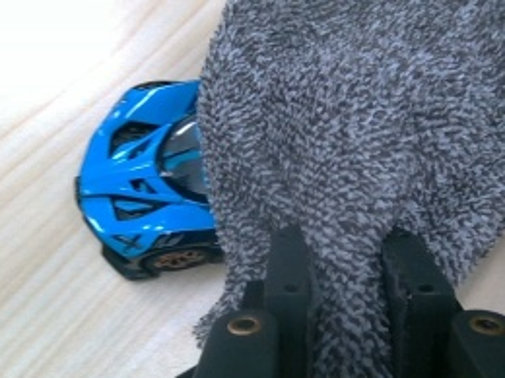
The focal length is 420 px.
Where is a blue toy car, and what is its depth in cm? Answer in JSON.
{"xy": [140, 181], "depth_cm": 14.4}
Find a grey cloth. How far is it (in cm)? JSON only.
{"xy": [385, 105], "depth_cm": 11.5}
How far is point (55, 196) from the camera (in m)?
0.162
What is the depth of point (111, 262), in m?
0.148
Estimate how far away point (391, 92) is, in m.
0.118
